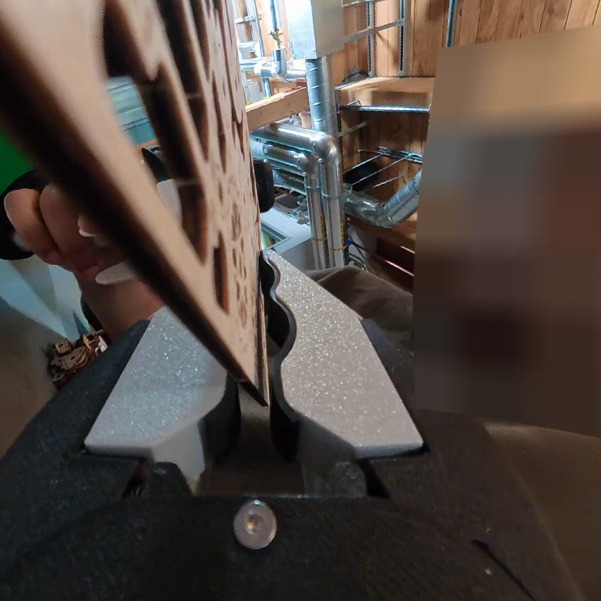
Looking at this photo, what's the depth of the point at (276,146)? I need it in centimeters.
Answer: 330.9 cm
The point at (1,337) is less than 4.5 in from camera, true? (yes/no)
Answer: no
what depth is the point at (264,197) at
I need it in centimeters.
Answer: 28.9 cm
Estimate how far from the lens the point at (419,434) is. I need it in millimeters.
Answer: 71 mm
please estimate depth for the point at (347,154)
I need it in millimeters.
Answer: 3658 mm
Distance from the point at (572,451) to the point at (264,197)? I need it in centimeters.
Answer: 30.0 cm
